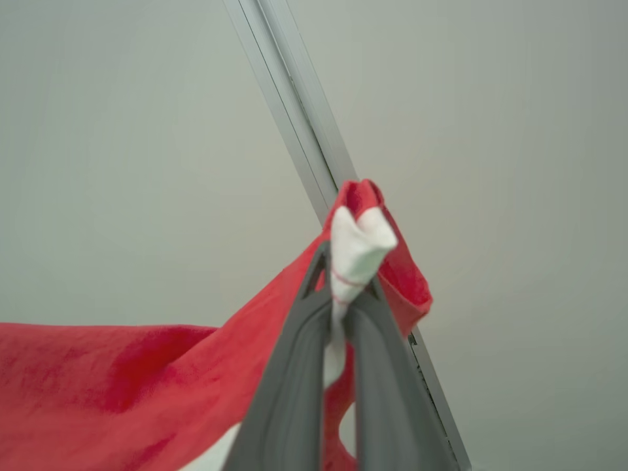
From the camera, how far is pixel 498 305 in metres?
0.374

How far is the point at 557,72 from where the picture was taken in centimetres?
29.7

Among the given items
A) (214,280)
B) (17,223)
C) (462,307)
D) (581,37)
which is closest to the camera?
(581,37)

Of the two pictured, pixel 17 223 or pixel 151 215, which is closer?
pixel 151 215

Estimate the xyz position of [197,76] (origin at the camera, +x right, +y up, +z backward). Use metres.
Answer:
(-0.154, 0.212, -0.435)

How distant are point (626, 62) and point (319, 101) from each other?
32.0 centimetres

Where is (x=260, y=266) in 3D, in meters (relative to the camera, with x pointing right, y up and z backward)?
(-0.075, -0.044, -0.465)

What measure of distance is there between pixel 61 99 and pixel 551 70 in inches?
26.23

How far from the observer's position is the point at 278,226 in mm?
441

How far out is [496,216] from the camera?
1.144ft

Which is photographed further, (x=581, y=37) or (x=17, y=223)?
(x=17, y=223)

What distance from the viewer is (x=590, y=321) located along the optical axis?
1.129ft

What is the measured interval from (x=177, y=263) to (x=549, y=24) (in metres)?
0.558

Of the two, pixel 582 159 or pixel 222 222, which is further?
pixel 222 222

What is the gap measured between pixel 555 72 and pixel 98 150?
0.615 meters

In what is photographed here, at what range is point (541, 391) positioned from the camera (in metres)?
0.384

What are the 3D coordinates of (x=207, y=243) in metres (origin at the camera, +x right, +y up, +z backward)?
(-0.155, -0.010, -0.485)

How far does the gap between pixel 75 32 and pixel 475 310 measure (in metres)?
0.684

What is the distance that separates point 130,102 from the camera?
47.6cm

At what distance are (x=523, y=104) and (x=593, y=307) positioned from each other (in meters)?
0.250

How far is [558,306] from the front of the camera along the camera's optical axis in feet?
1.153

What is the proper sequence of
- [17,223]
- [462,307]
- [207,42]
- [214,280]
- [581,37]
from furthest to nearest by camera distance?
[17,223]
[214,280]
[207,42]
[462,307]
[581,37]

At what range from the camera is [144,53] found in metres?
0.454
